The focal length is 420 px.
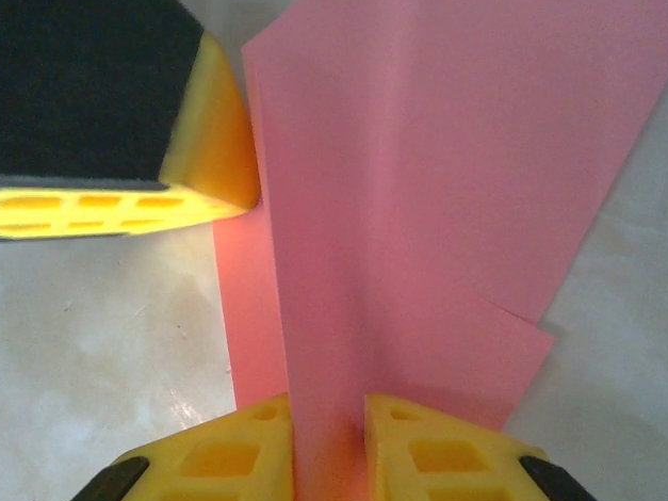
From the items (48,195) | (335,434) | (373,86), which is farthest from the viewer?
(373,86)

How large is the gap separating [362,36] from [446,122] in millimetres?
38

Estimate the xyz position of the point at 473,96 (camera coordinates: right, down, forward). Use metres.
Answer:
(0.035, -0.039, 0.107)

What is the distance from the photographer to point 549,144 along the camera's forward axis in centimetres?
9.9

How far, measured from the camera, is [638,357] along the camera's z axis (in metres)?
0.085

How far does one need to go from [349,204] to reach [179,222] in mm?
45

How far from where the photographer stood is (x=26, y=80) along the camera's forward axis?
0.206 feet

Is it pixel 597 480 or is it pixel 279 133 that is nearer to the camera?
pixel 597 480

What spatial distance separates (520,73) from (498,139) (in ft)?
0.062

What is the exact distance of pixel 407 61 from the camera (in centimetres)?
11.4

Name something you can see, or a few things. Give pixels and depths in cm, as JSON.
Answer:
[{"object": "sheet", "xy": [449, 155], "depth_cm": 10.5}, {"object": "table", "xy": [99, 336], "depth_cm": 11.9}]

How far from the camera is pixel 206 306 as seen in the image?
0.371 feet

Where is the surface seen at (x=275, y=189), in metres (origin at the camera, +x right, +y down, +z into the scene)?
(-0.016, -0.017, 0.115)

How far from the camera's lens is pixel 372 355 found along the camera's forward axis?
97 mm

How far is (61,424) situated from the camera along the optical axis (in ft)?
0.379

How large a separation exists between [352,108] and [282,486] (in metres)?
0.092

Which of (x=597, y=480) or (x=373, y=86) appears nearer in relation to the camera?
(x=597, y=480)

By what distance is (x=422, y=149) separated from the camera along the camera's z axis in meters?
0.107
